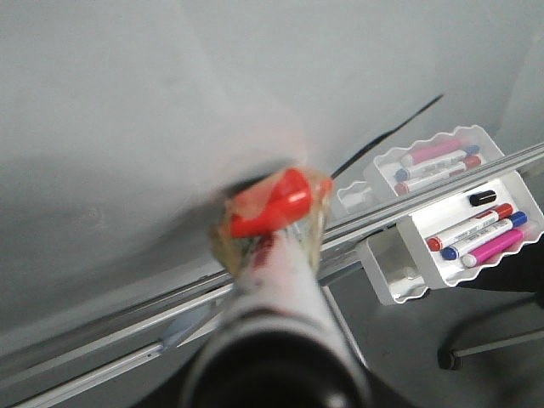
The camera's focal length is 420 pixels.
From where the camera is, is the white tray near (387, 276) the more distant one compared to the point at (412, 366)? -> nope
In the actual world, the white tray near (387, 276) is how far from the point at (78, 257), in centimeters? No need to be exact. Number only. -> 47
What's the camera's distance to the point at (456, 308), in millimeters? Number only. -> 1308
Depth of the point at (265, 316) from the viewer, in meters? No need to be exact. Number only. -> 0.08
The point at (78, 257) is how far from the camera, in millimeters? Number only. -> 107
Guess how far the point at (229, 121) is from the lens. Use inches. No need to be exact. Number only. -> 3
